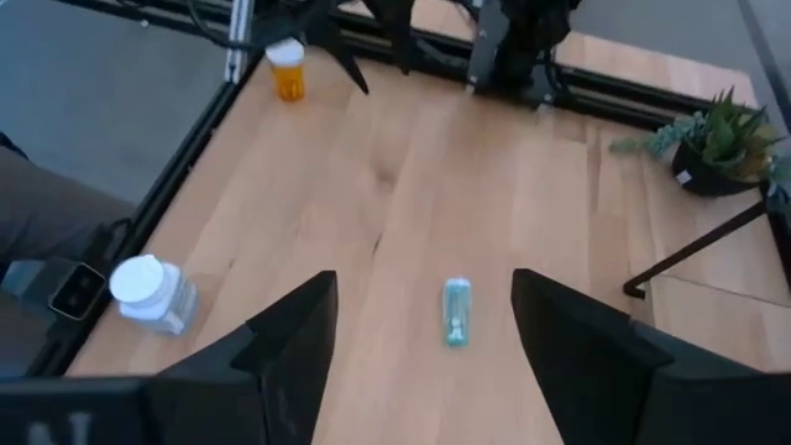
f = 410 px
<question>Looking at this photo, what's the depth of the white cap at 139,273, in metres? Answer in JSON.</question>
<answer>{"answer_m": 0.320}</answer>
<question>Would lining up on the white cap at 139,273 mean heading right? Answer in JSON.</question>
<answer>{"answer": false}</answer>
